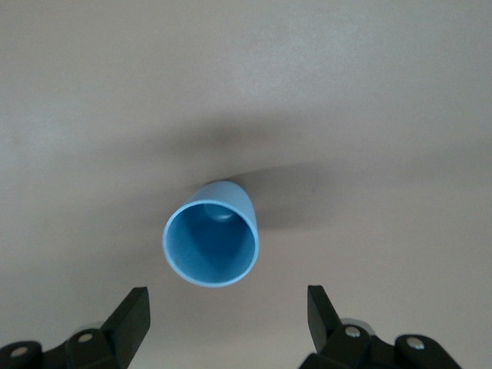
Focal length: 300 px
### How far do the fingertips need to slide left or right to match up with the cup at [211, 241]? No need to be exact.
left by 1 in

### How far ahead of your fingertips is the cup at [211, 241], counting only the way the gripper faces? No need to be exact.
6 in

